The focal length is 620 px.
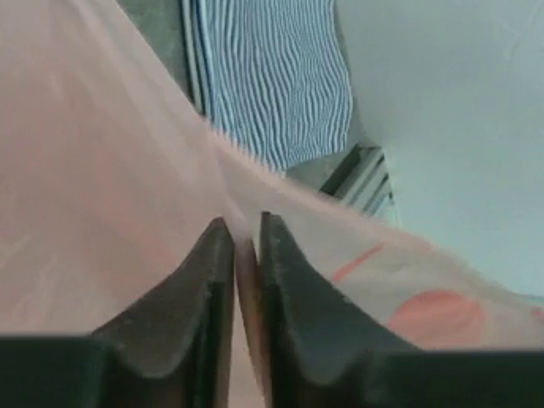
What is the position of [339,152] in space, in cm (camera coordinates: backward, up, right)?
(-74.0, 6.2, 8.0)

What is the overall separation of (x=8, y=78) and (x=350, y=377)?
326 mm

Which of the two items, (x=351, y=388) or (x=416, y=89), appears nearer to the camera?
(x=351, y=388)

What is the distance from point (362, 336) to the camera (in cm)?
8.2

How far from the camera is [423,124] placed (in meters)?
0.816

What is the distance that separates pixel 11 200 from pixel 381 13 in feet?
1.895

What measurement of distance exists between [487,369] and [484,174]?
824 mm

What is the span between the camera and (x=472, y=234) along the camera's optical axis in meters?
0.864

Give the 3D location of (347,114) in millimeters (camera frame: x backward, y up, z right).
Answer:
(-750, 110, 91)

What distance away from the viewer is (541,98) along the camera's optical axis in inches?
28.88

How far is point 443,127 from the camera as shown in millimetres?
807

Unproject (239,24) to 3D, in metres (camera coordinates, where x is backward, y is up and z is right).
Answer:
(-0.532, 0.158, -0.029)

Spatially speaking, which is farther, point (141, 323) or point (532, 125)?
point (532, 125)

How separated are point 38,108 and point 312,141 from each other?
0.374 m

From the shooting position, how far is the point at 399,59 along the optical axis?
784 millimetres

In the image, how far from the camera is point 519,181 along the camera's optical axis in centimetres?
79.5

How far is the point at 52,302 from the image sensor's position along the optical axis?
31.8cm

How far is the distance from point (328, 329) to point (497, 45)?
2.372 feet

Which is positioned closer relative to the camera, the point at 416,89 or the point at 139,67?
the point at 139,67

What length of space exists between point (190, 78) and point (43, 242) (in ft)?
0.713

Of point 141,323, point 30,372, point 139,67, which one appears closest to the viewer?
point 30,372

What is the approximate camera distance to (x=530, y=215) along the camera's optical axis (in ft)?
2.658

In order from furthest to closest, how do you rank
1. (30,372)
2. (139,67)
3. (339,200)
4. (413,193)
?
(413,193)
(339,200)
(139,67)
(30,372)
